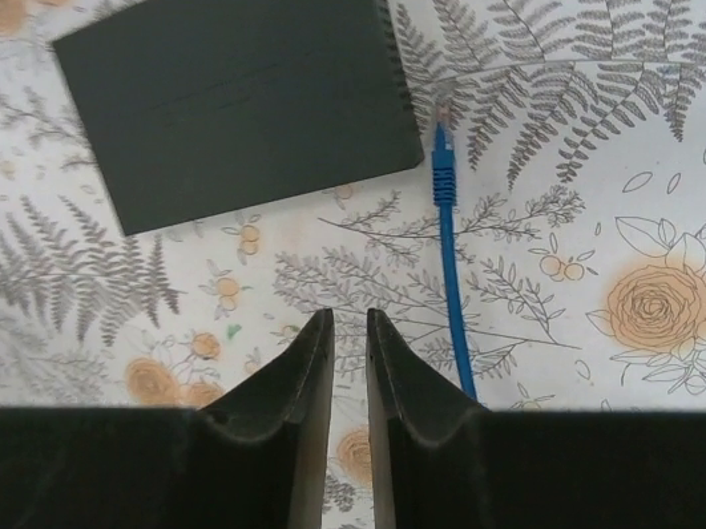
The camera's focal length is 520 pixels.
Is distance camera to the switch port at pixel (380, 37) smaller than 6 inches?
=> Nope
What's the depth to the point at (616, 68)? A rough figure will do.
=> 8 inches
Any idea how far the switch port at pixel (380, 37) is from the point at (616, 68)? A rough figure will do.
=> 4 inches
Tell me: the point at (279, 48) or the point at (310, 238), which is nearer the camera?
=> The point at (279, 48)
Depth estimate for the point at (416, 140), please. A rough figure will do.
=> 9 inches
